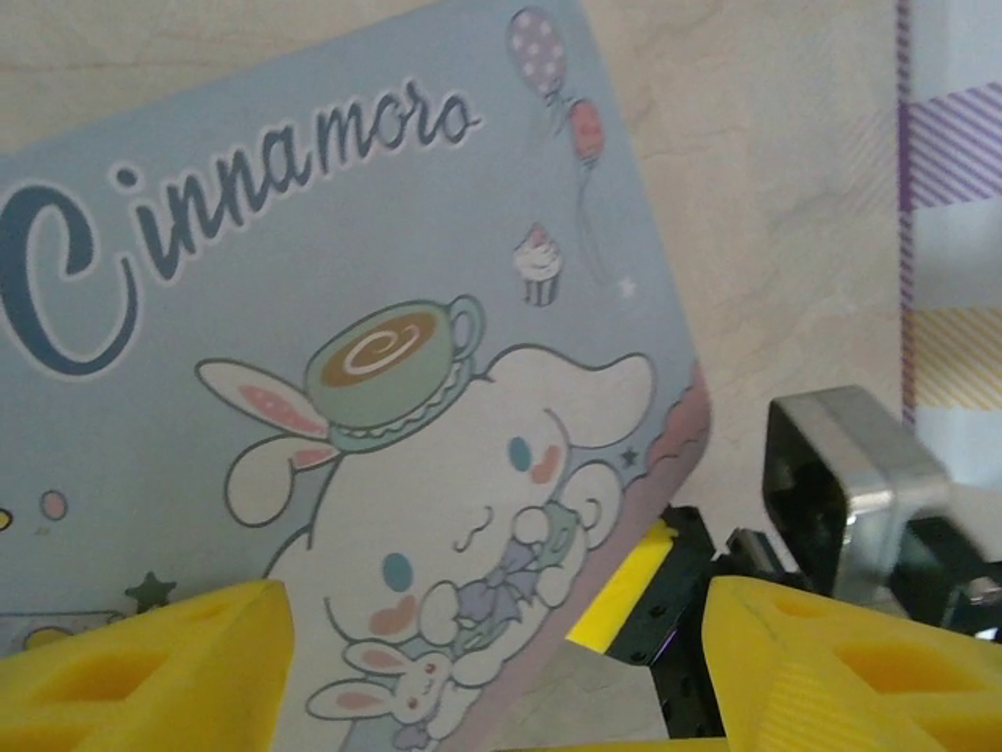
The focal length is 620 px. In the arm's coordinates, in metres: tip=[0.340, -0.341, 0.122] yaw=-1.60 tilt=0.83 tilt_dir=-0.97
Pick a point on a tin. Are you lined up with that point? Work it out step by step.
Tin: at (313, 361)
Where the gripper would land if lowered straight down: (406, 572)
Error right in the image ≈ -0.018 m
Error up in the image ≈ 0.038 m
Image right, in the arm's axes = (cos(yaw), sin(yaw)) = (cos(-1.60), sin(-1.60)) = (-0.029, -1.000)
Image up, in the arm's axes = (-sin(yaw), cos(yaw)) = (1.000, -0.029)
Move = error right × image right + error up × image up = -0.018 × (-0.029, -1.000) + 0.038 × (1.000, -0.029) = (0.039, 0.017) m
Goal = tip + move = (0.340, -0.341) + (0.039, 0.017) = (0.379, -0.324) m
Length of the move = √(0.039² + 0.017²) = 0.043 m
Lined up (within 0.02 m)? 0.043 ≥ 0.02, so no
